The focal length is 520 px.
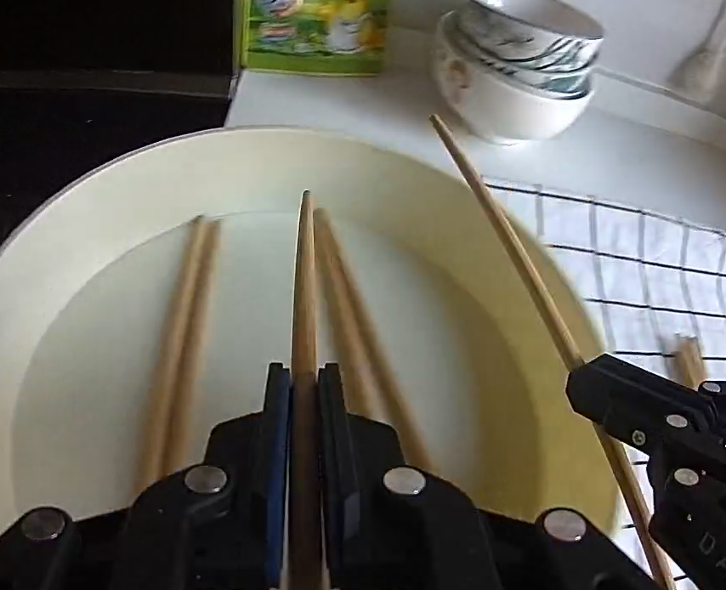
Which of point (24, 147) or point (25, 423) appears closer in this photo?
point (25, 423)

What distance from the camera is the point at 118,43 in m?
0.346

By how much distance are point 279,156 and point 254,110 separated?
143 millimetres

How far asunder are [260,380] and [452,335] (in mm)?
104

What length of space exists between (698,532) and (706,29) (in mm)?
524

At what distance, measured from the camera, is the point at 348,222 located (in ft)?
0.978

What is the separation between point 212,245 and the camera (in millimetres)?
272

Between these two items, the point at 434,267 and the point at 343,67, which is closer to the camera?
the point at 434,267

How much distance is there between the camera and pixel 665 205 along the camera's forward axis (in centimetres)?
42.4

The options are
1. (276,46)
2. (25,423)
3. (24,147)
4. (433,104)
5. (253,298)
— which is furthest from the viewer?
(433,104)

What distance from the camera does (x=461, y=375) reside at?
0.865 feet

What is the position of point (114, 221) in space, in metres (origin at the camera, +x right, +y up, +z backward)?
(-0.127, 0.036, -0.243)

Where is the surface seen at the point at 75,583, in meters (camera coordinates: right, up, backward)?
(-0.040, -0.044, -0.059)

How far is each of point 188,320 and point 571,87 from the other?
0.997 ft

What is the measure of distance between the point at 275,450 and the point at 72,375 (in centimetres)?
18.2

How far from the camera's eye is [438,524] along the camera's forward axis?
0.070 metres

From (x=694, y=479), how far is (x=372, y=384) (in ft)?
0.538

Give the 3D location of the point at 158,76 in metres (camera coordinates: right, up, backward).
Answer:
(-0.164, 0.177, -0.373)

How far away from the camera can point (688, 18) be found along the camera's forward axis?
15.50 inches

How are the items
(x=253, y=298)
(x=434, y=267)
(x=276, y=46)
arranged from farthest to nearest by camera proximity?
(x=276, y=46) > (x=434, y=267) > (x=253, y=298)

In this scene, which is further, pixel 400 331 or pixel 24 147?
pixel 24 147

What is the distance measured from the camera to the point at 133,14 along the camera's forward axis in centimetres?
32.4

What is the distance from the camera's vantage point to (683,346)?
0.331 metres
